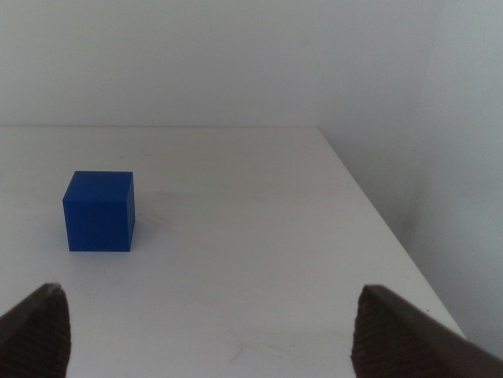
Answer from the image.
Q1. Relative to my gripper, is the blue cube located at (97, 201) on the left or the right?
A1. left

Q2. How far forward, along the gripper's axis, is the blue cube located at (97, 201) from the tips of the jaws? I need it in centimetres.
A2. approximately 25.4 cm

